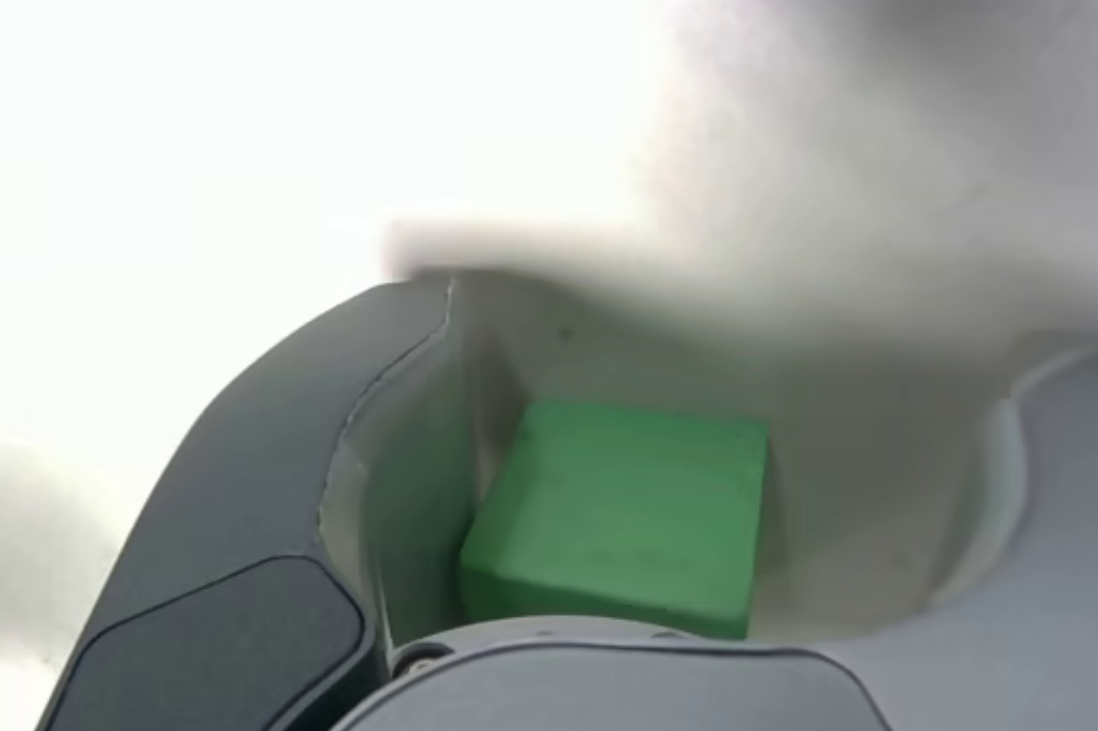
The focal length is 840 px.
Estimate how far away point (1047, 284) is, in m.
0.108
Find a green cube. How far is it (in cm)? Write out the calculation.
Position in the image: (620, 513)
Edges: (481, 507), (758, 534)
Size in pixels = sqrt((758 - 481)^2 + (534 - 507)^2) = 278 px
Actual size: about 4.0 cm
Depth = focal length * actual size / size in pixels = 840 * 4.0 / 278 = 12.1 cm
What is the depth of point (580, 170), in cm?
12.2
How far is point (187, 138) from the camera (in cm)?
14.3
